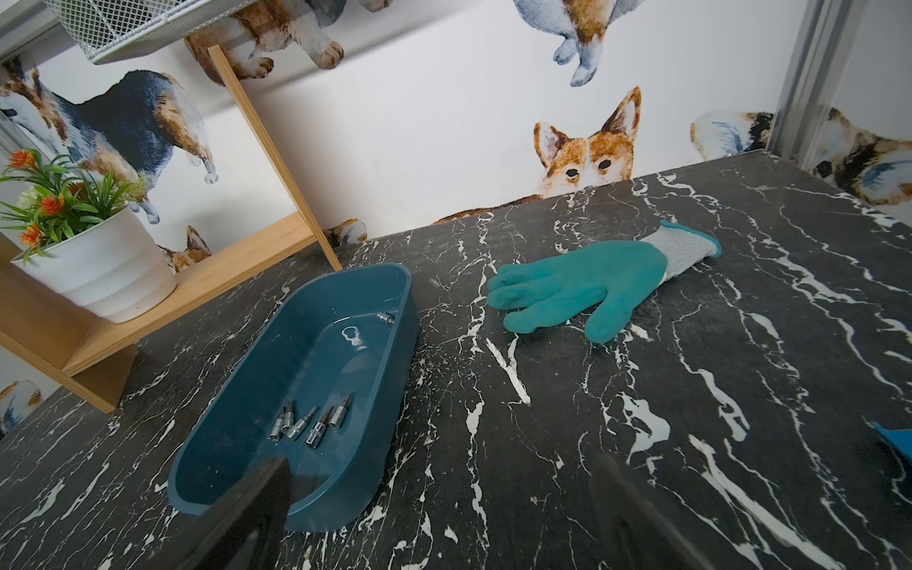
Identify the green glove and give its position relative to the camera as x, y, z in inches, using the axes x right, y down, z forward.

[6.7, -0.5, 12.5]

